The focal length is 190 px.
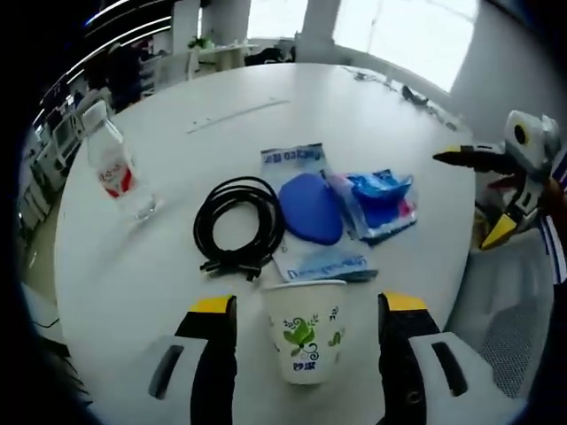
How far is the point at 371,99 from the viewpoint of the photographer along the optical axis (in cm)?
60.6

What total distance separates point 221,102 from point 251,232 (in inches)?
17.08

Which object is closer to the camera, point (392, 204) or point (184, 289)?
point (184, 289)

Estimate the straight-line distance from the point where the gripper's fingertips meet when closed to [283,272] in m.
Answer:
0.058

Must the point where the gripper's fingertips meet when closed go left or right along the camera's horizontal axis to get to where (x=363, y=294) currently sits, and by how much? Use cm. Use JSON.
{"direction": "right", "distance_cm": 7.2}

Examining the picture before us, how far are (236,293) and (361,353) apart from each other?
5.76 inches

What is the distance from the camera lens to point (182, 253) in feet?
0.609

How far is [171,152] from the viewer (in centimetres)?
28.1

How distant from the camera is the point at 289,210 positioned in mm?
227

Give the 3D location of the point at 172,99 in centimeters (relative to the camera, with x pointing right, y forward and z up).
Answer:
(-45.9, 44.5, 41.5)

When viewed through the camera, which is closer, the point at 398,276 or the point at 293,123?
the point at 398,276

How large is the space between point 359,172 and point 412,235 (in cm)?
14.0

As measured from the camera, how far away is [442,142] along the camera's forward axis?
52.0cm

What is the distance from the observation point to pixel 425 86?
1390mm

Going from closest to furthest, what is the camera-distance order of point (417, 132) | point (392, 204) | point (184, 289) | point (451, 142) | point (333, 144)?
point (184, 289)
point (392, 204)
point (333, 144)
point (417, 132)
point (451, 142)

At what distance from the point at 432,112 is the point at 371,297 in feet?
3.784

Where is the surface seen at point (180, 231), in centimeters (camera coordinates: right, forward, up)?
(-15.4, 20.1, -1.8)

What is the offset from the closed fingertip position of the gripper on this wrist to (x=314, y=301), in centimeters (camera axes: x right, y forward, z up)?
(1.2, -0.1, -0.9)

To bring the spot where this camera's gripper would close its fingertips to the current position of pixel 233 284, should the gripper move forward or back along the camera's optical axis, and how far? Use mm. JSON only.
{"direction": "forward", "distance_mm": 54}

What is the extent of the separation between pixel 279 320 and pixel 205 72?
418.6 centimetres

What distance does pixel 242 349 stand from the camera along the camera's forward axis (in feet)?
0.465

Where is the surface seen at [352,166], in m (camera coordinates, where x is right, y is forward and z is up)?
(0.088, 0.316, 0.090)

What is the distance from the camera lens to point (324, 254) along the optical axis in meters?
0.205

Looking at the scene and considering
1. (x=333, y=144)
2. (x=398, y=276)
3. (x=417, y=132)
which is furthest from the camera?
(x=417, y=132)

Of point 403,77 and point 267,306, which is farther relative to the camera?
point 403,77

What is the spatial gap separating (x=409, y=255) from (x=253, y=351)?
0.745 ft

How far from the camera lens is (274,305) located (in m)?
0.126
